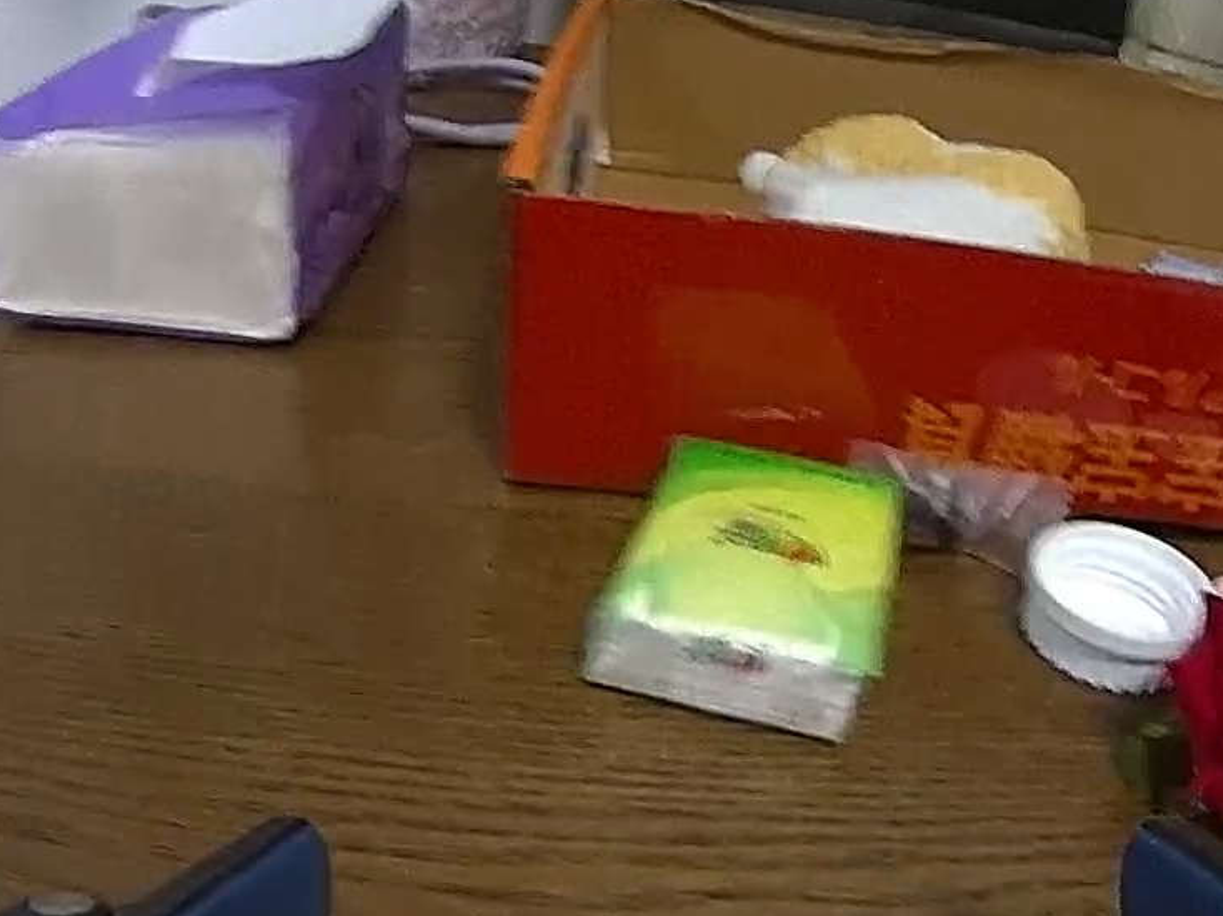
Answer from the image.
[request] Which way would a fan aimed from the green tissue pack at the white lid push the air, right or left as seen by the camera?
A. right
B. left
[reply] A
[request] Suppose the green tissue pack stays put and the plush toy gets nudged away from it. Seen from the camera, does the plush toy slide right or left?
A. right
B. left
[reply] A
